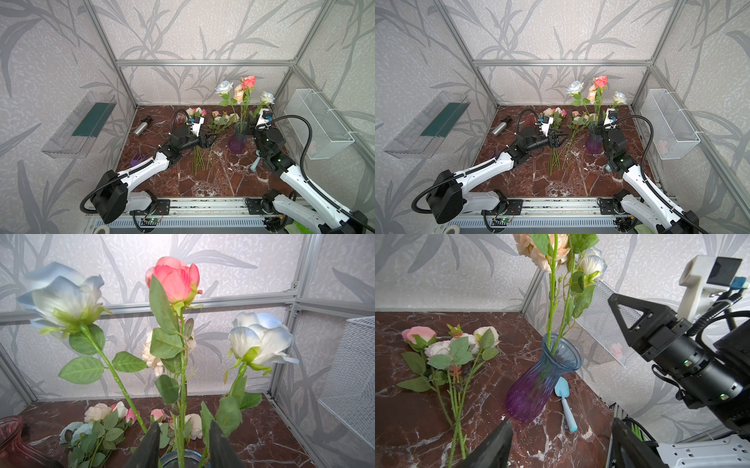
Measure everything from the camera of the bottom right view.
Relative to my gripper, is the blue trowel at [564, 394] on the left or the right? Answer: right
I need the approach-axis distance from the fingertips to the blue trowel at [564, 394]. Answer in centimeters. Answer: 32.2
